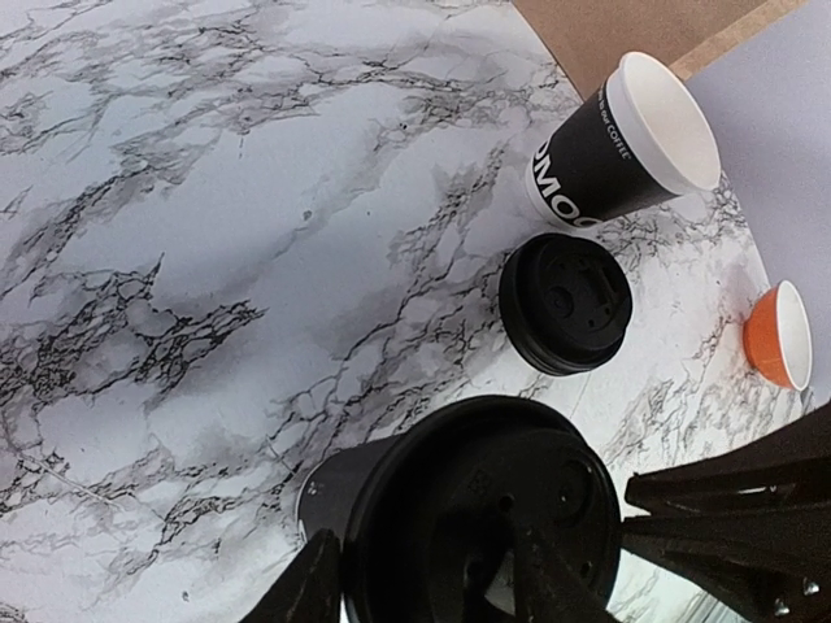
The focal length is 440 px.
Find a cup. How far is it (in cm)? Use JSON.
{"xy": [636, 148], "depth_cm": 19.4}
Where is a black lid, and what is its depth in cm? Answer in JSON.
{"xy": [564, 288], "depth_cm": 24.3}
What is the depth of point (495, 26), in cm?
31.4
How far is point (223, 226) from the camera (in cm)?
19.9
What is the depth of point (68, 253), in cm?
16.3
